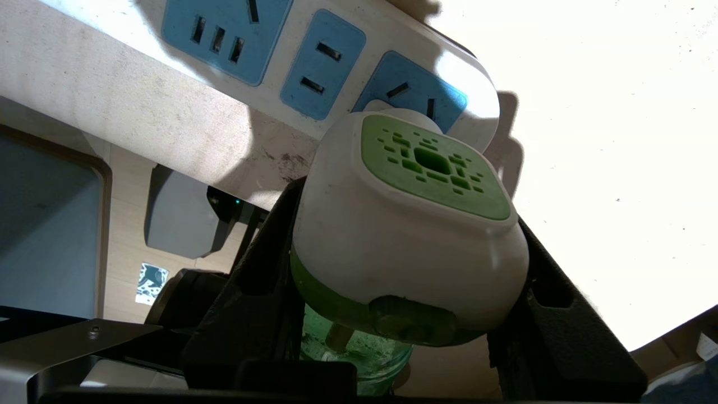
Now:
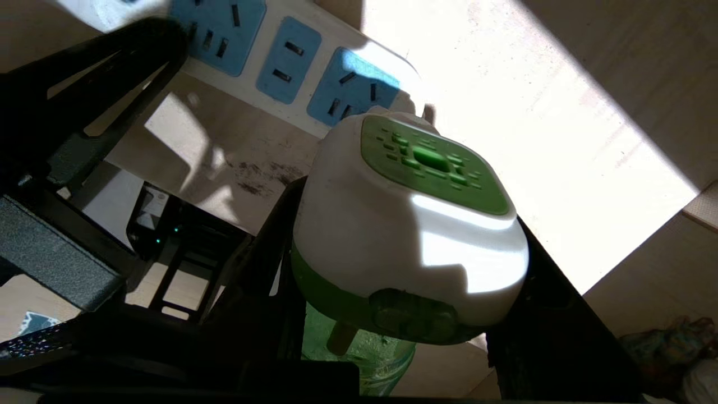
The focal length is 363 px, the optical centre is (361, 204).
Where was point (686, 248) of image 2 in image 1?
out of view
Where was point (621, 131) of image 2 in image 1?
out of view
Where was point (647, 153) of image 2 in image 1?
out of view
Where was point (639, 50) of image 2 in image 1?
out of view
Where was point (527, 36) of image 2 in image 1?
out of view
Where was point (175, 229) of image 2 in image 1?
hidden
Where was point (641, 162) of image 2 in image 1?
out of view
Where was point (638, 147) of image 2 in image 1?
out of view
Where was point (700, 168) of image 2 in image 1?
out of view
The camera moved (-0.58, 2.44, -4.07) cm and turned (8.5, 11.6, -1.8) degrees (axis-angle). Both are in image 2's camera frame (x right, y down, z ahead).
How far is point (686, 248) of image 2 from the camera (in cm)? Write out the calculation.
In image 1: out of view, so can't triangulate
Depth by eye ≈ 124.1 cm
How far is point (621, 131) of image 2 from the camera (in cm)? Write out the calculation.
In image 1: out of view, so can't triangulate
Depth by eye ≈ 21.2 cm
